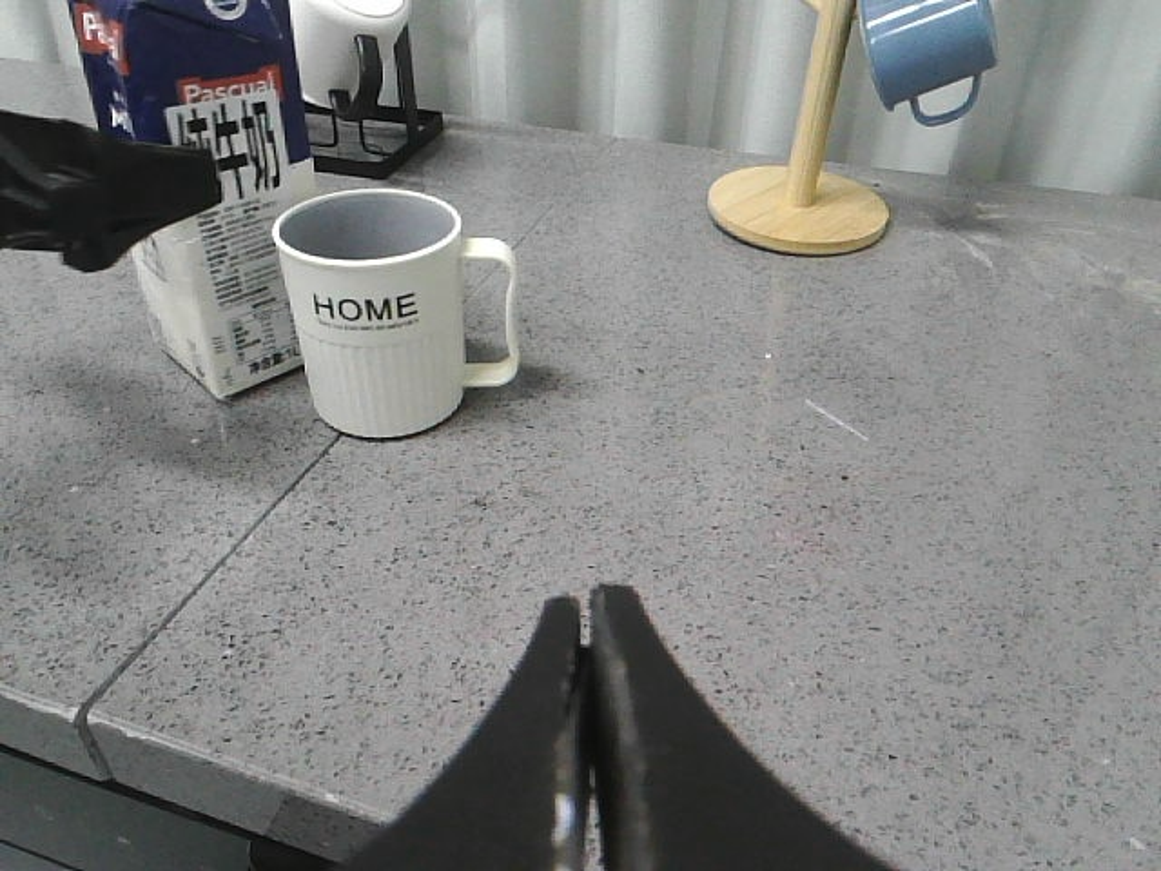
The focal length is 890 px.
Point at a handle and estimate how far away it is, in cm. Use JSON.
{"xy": [497, 372], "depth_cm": 45.5}
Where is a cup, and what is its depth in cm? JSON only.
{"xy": [389, 282], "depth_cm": 38.0}
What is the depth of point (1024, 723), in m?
0.312
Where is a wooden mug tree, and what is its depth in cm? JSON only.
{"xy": [791, 209], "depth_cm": 63.1}
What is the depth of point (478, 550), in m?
0.373
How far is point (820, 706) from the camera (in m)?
0.315
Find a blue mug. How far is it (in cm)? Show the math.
Location: (926, 44)
Edge pixels: (869, 63), (995, 63)
Apparent span = 995 - 869 = 126 px
Real span ~ 7.3 cm
Depth = focal length * real span / apparent span = 890 * 7.3 / 126 = 51.6 cm
